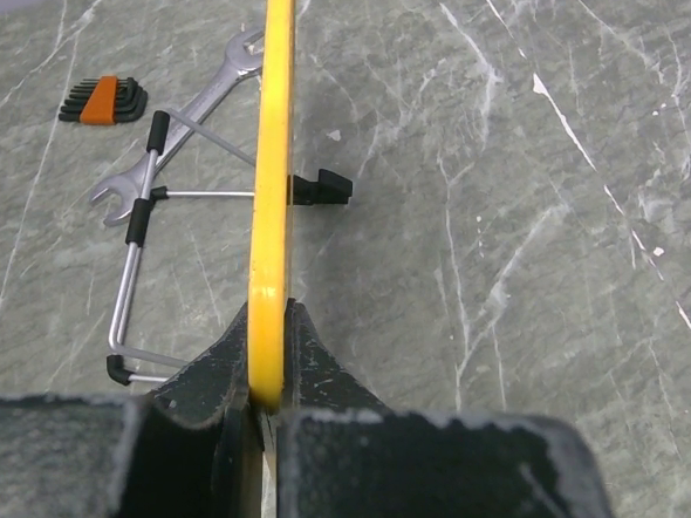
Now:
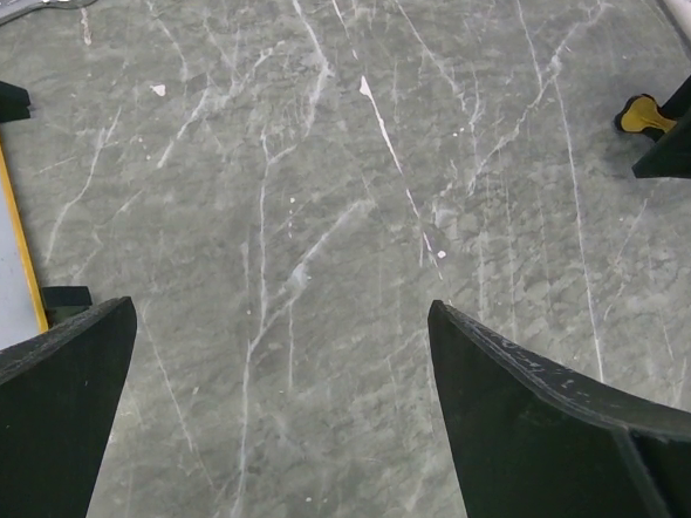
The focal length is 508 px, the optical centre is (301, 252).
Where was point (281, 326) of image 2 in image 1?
[487, 348]
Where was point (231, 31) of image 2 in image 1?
[391, 62]
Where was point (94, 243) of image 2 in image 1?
[301, 287]
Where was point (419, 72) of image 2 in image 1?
[600, 52]
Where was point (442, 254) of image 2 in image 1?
[659, 252]
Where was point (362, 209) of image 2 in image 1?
[555, 215]
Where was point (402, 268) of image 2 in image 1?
[612, 273]
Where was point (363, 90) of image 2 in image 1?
[537, 89]
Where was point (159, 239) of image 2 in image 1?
[357, 276]
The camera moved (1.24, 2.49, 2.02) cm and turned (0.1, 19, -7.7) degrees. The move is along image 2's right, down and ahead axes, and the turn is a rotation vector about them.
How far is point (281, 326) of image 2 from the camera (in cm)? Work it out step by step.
In image 1: (487, 348)
Lens distortion: small
Without the rotation = (487, 348) rotated by (-0.1, -19, 7.7) degrees = (298, 355)
Parallax in y = 355 − 326 = 29 px
Pixels from centre = 355 − 252 = 103 px
Depth = (focal length × move down − pixels from centre × move ahead) ÷ parallax = (508 × 2.49 − 103 × 2.02) ÷ 29 = (1264.92 − 208.06) ÷ 29 = 1056.86 ÷ 29 = 36.4 cm
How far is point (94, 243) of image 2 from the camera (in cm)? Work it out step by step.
In image 1: (301, 287)
Lens distortion: small
Without the rotation = (301, 287) rotated by (-0.1, -19, 7.7) degrees = (121, 278)
Parallax in y = 278 − 243 = 35 px
Pixels from centre = 278 − 252 = 26 px
Depth = (focal length × move down − pixels from centre × move ahead) ÷ parallax = (508 × 2.49 − 26 × 2.02) ÷ 35 = (1264.92 − 52.52) ÷ 35 = 1212.4 ÷ 35 = 34.6 cm
